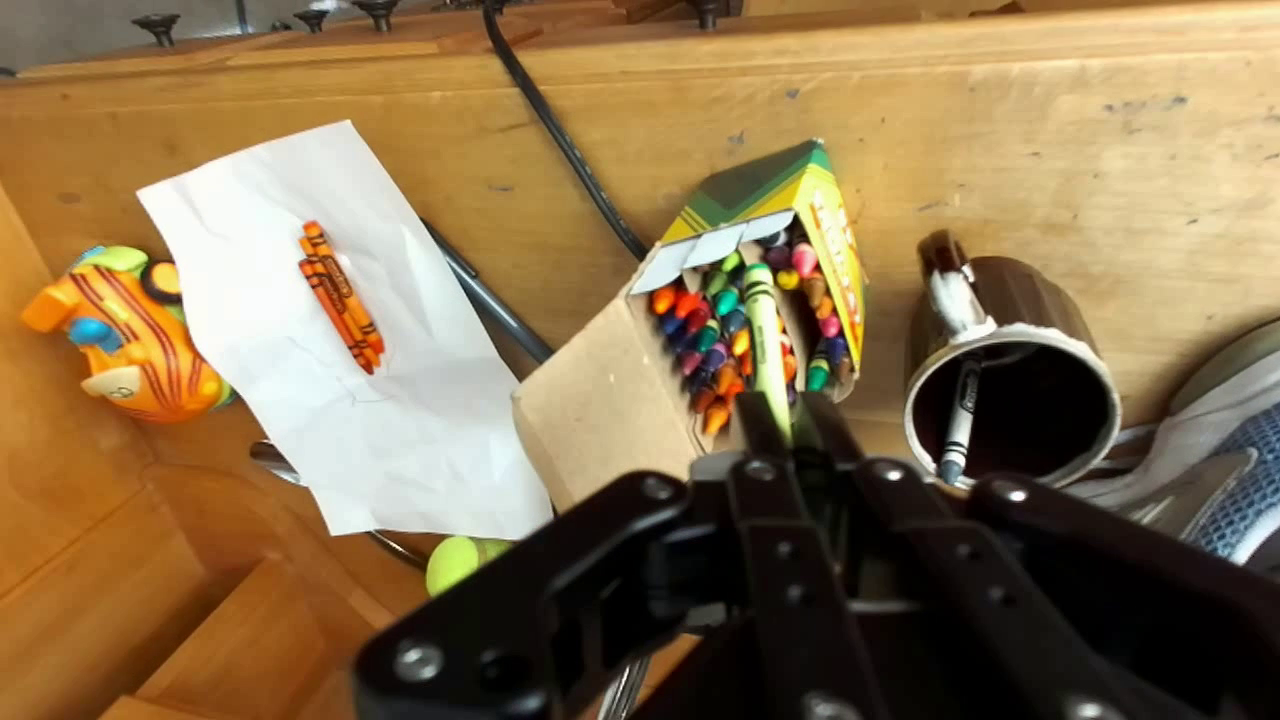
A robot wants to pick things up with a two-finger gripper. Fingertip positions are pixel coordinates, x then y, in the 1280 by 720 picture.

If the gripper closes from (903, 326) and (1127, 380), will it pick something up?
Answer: Yes

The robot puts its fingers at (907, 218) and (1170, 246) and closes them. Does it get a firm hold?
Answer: No

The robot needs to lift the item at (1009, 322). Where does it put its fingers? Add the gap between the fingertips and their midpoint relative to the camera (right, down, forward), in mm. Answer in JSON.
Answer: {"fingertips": [[886, 347], [1134, 370]], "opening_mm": 90, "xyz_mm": [142, -1, 290]}

